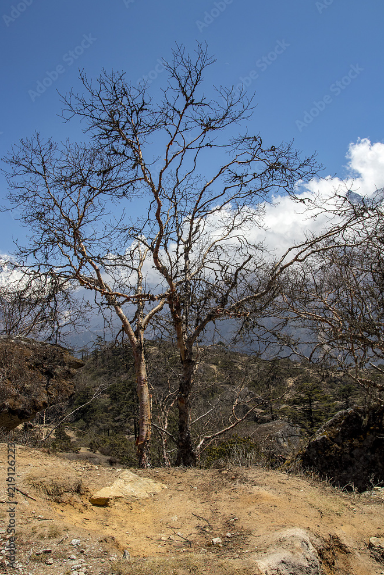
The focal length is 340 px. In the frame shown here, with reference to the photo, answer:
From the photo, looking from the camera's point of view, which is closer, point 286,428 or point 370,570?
point 370,570

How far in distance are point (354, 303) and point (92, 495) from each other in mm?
5099

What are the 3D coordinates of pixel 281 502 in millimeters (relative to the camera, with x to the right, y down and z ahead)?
(1072, 2580, 4114)

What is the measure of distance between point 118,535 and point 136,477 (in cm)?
148

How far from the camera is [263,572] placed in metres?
2.72

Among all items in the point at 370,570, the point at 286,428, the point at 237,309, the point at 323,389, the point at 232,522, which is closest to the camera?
the point at 370,570

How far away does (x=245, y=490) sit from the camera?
4458mm

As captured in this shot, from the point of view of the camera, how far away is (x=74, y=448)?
15590 millimetres

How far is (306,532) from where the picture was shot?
10.9ft

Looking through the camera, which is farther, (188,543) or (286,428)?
(286,428)

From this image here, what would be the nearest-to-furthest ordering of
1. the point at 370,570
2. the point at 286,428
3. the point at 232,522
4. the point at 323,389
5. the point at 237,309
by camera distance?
the point at 370,570 → the point at 232,522 → the point at 237,309 → the point at 323,389 → the point at 286,428

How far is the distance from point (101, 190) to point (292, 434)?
13.1m

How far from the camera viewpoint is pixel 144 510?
13.6ft

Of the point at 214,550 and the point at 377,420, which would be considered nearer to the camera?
the point at 214,550

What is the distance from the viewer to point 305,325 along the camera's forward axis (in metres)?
7.05

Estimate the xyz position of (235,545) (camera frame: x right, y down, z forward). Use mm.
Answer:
(412, 2450, 3257)

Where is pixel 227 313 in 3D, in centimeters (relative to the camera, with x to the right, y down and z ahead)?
(63, 47, 611)

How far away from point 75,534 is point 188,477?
233cm

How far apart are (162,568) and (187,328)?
14.4 ft

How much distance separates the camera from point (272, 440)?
38.6 feet

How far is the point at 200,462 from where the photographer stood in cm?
714

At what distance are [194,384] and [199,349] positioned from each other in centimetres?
262

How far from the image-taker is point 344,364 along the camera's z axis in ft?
20.3
